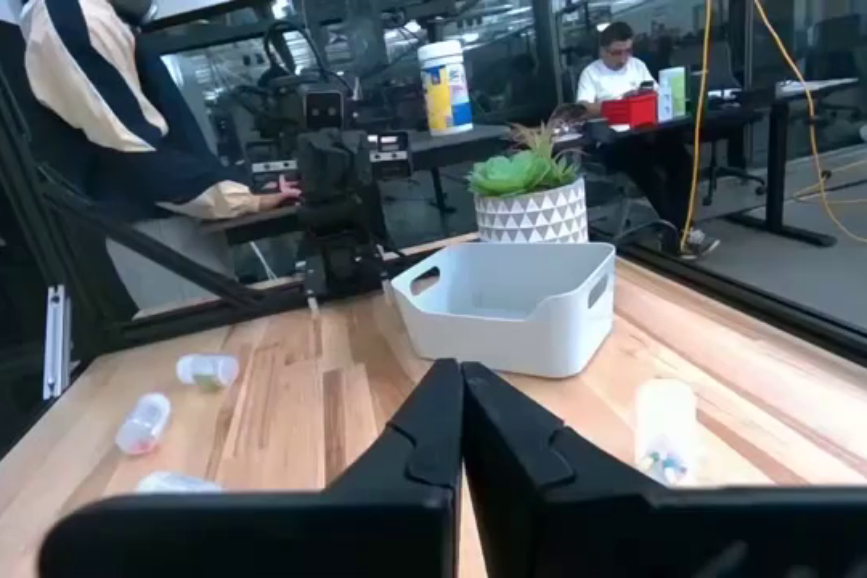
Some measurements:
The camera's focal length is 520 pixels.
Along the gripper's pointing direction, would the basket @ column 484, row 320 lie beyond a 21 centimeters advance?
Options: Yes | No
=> Yes
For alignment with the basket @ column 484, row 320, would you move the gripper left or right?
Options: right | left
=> right
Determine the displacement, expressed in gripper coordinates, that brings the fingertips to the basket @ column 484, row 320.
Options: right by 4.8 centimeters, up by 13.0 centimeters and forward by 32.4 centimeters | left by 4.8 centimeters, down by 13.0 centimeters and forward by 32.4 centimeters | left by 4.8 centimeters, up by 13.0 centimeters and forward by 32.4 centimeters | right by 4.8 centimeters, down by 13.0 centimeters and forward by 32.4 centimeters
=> right by 4.8 centimeters, down by 13.0 centimeters and forward by 32.4 centimeters
